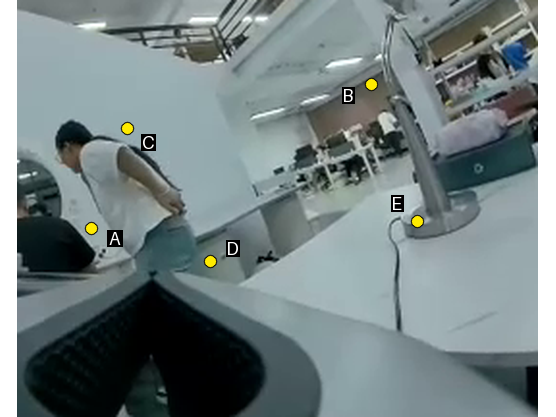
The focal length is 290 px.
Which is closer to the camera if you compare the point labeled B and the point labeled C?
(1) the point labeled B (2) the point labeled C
(2) the point labeled C
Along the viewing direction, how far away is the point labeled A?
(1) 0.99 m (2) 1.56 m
(2) 1.56 m
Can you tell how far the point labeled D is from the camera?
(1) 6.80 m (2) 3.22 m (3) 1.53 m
(3) 1.53 m
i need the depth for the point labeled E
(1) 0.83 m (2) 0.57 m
(2) 0.57 m
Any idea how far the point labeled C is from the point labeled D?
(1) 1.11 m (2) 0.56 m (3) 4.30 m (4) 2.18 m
(1) 1.11 m
